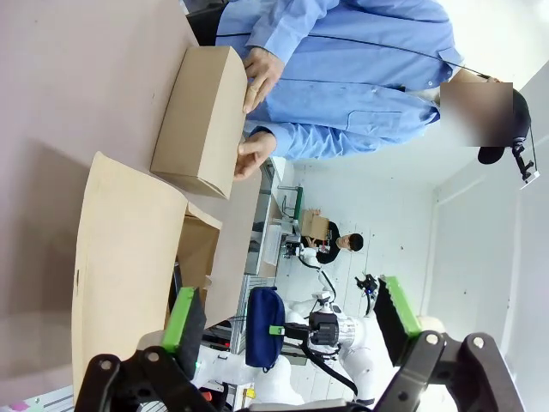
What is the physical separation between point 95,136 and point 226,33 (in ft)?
1.59

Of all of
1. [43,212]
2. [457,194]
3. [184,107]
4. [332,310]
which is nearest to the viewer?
[43,212]

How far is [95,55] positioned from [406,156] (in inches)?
134.84

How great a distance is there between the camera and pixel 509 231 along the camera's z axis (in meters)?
2.18

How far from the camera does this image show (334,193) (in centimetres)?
370.2

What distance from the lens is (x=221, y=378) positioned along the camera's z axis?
3.121ft

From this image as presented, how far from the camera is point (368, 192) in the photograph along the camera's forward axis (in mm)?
3680

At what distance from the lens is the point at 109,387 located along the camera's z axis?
0.244 ft

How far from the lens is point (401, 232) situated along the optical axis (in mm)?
3589

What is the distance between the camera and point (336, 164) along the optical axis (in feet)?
12.23

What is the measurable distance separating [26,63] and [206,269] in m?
0.48

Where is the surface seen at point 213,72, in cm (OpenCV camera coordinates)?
(-10.1, -22.6, 47.0)

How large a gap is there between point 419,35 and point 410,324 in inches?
28.61

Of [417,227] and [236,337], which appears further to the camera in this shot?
[417,227]

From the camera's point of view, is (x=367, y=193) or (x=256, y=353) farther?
(x=367, y=193)

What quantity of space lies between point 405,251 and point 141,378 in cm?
385.7

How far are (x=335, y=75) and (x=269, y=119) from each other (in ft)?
0.72

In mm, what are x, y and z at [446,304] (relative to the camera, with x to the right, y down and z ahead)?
(1924, 1047, 3010)

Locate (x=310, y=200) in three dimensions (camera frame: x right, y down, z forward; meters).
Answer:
(0.425, -0.122, 3.704)

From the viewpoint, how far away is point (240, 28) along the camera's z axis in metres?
0.65

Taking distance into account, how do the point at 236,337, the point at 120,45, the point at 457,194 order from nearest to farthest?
1. the point at 120,45
2. the point at 236,337
3. the point at 457,194

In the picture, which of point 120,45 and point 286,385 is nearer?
point 120,45

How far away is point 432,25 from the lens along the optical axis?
22.71 inches
